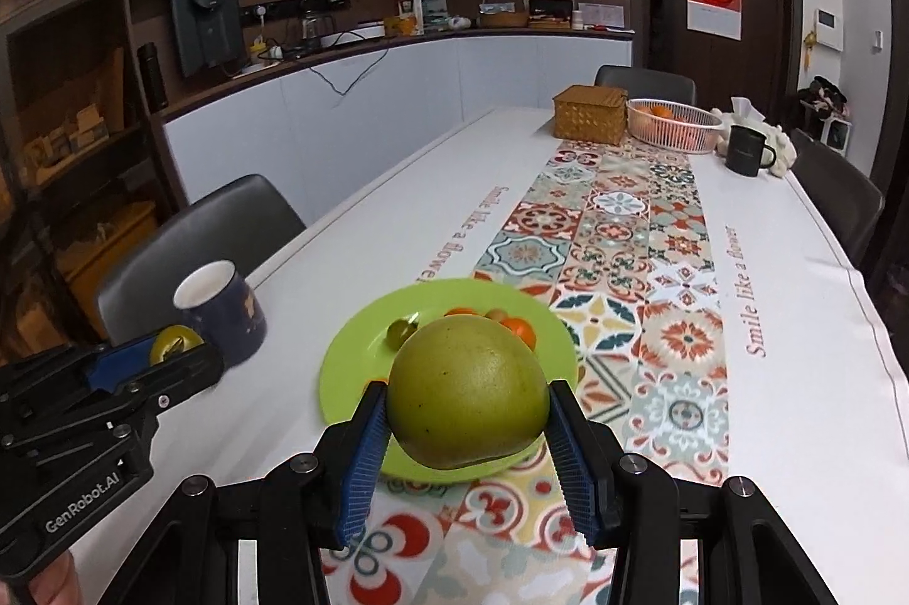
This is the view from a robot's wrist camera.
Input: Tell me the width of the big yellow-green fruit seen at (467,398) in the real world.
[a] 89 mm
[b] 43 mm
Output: b
